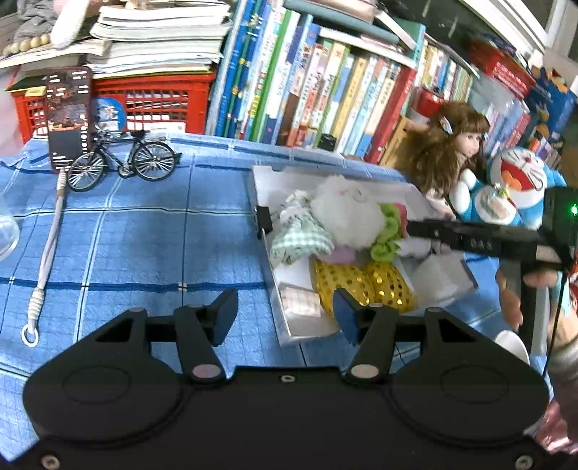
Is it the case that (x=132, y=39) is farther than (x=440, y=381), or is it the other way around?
(x=132, y=39)

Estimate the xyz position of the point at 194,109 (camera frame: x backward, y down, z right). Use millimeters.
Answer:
(-371, -182, -143)

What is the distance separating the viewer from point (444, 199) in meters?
0.480

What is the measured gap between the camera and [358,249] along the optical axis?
0.957 feet

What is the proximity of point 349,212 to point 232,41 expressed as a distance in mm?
308

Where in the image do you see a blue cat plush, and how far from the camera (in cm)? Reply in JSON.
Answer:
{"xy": [512, 184], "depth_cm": 38.3}

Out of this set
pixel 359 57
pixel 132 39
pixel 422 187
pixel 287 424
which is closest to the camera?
pixel 287 424

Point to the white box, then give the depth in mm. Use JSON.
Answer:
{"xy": [260, 188], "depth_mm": 349}

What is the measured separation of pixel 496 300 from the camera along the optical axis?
1.172 feet

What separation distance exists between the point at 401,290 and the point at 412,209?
22.4 cm

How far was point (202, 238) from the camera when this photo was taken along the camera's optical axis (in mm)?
298

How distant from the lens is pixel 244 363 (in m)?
0.216

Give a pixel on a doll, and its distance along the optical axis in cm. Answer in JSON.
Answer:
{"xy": [448, 152], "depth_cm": 45.1}

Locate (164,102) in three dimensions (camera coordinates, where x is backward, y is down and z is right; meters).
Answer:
(-0.352, -0.193, -0.190)

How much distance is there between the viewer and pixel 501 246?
181 millimetres

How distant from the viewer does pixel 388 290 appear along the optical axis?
0.270 metres

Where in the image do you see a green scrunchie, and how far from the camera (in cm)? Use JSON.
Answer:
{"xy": [388, 231], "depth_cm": 29.9}

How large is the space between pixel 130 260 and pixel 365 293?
249mm

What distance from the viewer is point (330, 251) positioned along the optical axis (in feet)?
0.784

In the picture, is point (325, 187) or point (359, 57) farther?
point (359, 57)

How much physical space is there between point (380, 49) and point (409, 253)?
359 millimetres

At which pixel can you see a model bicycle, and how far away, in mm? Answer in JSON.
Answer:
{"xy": [122, 162], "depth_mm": 332}

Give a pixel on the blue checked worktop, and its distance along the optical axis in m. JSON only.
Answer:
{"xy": [144, 246], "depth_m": 0.267}
